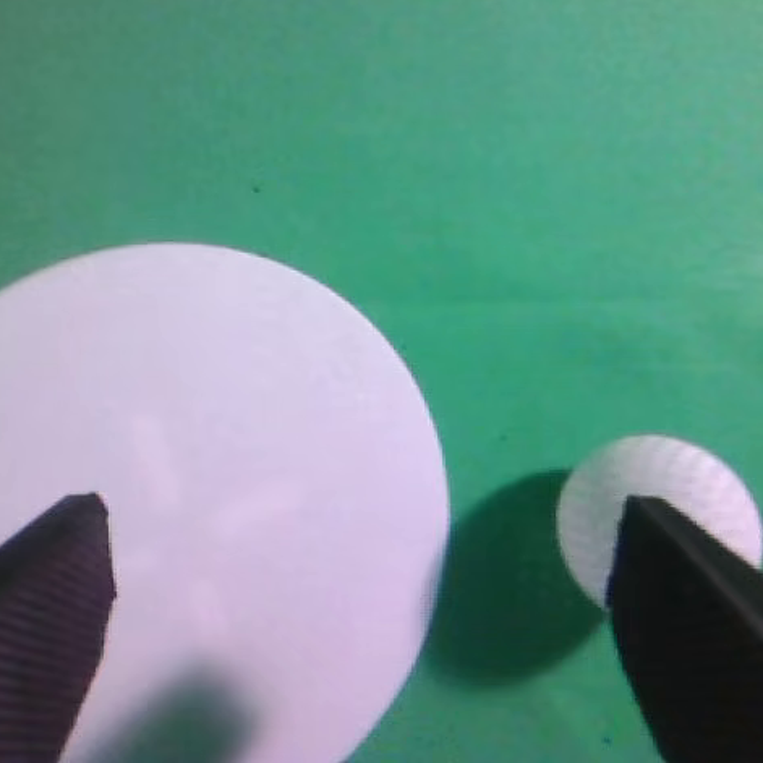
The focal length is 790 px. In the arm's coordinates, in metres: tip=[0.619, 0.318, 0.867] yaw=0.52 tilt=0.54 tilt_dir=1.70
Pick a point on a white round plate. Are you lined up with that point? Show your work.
White round plate: pixel (190, 383)
Where the gripper would land: (310, 522)
Offset right in the picture ~ -0.027 m
Offset up in the picture ~ 0.029 m
Picture right, in the arm's axes = (cos(yaw), sin(yaw)) = (cos(0.52), sin(0.52)) = (0.868, 0.497)
Picture up, in the arm's axes = (-sin(yaw), cos(yaw)) = (-0.497, 0.868)
Move = offset right * picture right + offset up * picture up = -0.027 * (0.868, 0.497) + 0.029 * (-0.497, 0.868) = (-0.038, 0.012) m
Target = tip + move = (0.619, 0.318) + (-0.038, 0.012) = (0.581, 0.330) m
Distance to move = sqrt((-0.038)**2 + 0.012**2) = 0.040 m
Lined up (within 0.02 m)? 0.040 >= 0.02, so no
